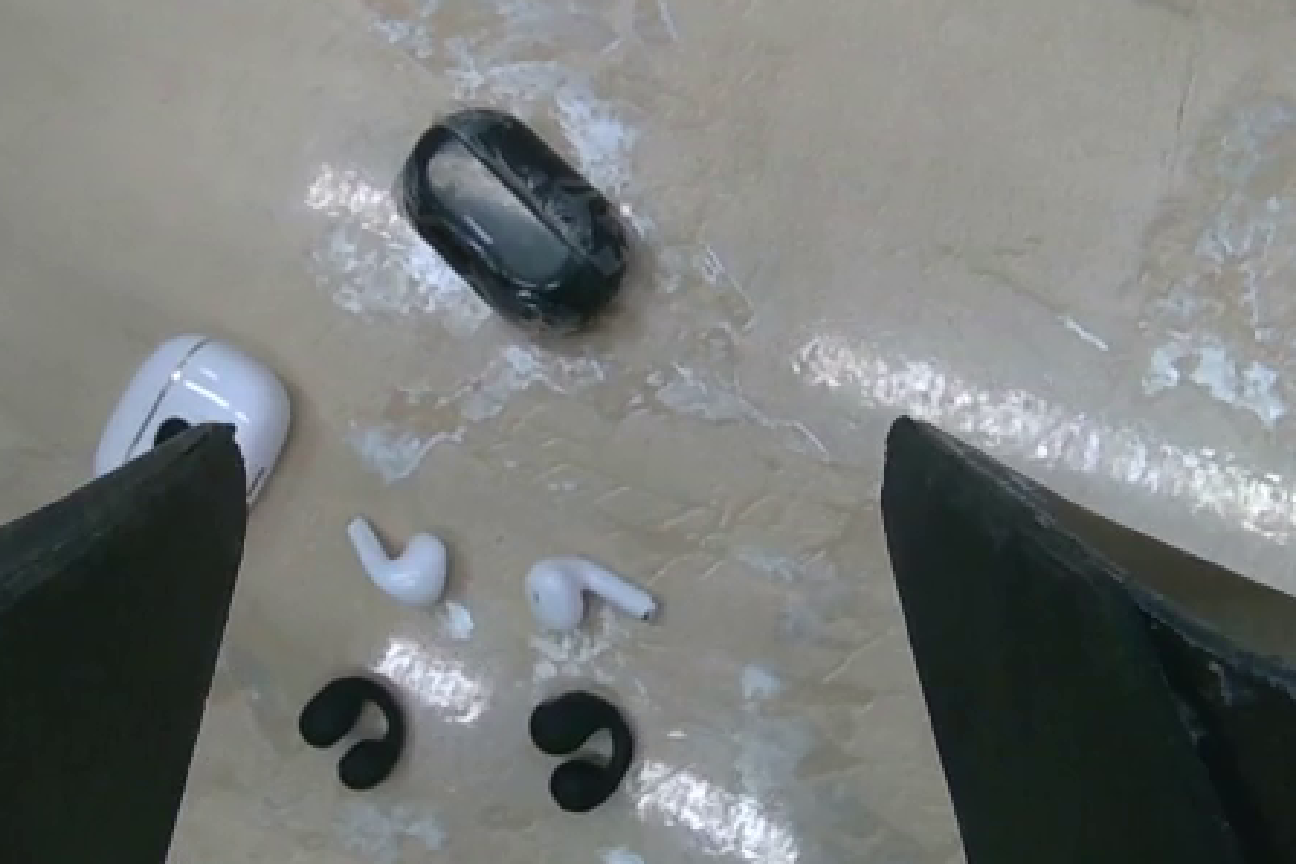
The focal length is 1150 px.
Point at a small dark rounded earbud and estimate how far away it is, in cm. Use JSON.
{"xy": [569, 720], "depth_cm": 27.1}
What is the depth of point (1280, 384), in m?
0.25
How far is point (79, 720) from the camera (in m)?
0.10
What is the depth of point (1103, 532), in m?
0.10
